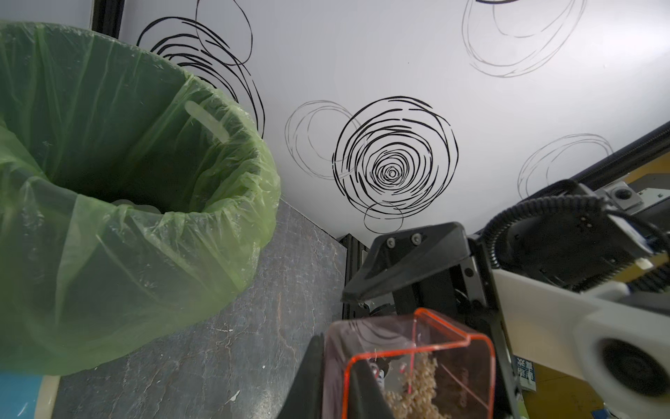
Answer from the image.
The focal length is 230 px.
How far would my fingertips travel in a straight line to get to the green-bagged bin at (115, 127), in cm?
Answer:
Around 33.0 cm.
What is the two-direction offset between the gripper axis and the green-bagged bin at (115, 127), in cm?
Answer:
Left 24.6 cm, then up 4.9 cm.
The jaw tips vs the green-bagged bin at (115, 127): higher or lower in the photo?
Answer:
Lower.
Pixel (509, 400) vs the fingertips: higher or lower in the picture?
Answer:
Lower.
